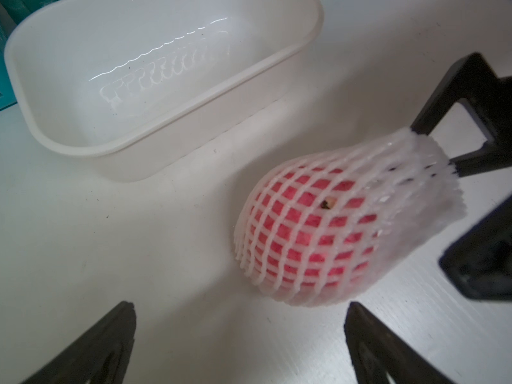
Right now, the white tub located at (135, 77) is 25cm from the gripper tips.
